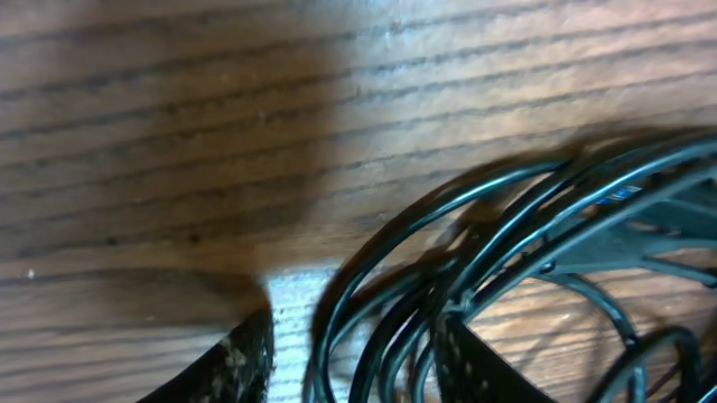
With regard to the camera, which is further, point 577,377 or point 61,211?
point 577,377

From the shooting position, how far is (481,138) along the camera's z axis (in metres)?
0.089

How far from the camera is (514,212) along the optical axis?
0.093 metres

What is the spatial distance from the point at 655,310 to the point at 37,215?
0.591ft

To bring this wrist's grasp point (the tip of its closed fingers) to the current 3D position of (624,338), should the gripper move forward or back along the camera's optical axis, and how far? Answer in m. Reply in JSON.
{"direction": "forward", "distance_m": 0.029}

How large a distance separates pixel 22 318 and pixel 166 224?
4.0 centimetres

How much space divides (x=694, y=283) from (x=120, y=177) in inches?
6.87

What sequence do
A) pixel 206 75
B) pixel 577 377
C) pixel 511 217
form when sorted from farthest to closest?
pixel 577 377, pixel 511 217, pixel 206 75

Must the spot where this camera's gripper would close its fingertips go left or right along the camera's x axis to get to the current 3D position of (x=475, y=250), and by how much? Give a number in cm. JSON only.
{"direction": "right", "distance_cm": 3.1}

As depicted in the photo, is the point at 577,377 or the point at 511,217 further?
the point at 577,377

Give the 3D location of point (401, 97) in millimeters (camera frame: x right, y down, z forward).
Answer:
(9, -23, 81)

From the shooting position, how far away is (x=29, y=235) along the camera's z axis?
3.01 inches

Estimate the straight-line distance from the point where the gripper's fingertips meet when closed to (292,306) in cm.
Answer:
1.8

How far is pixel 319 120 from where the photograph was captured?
8.0 cm

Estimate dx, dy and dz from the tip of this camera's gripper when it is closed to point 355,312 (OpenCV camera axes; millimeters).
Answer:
(0, -4, 4)

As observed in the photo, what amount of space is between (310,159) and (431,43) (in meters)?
0.037

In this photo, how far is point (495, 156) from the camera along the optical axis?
0.091 meters

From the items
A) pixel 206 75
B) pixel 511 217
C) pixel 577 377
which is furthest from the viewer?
pixel 577 377

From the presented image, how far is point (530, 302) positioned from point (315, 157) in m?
0.080

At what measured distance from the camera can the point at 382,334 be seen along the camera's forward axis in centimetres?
10.2

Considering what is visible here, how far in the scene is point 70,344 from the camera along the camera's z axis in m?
0.087

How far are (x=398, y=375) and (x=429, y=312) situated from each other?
0.028 m

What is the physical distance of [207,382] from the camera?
5.9 cm

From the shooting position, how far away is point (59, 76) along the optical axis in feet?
0.222

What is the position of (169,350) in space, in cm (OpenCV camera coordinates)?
(-4.9, 3.8, 9.3)

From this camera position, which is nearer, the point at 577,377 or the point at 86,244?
the point at 86,244

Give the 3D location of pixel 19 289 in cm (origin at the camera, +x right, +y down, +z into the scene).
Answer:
(-7.6, 1.9, 8.0)
